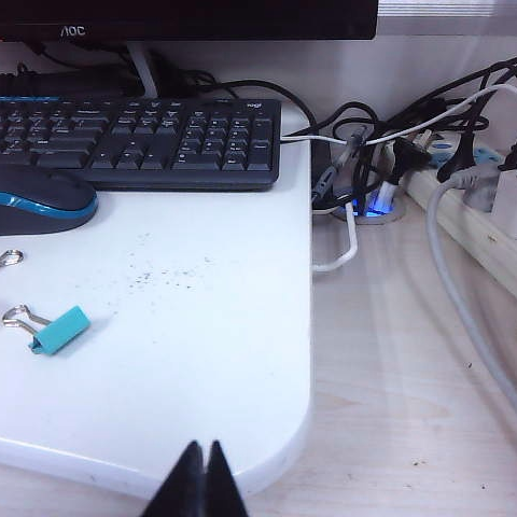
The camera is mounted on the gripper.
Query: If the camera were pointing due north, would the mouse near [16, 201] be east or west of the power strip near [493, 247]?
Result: west
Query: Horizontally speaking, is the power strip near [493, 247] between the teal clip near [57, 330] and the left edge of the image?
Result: no
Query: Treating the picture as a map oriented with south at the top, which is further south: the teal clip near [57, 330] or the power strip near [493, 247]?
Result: the power strip
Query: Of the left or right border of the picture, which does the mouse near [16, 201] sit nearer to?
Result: left
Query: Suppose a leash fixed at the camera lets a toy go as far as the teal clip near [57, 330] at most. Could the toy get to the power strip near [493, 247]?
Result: no
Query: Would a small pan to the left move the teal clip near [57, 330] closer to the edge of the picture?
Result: no
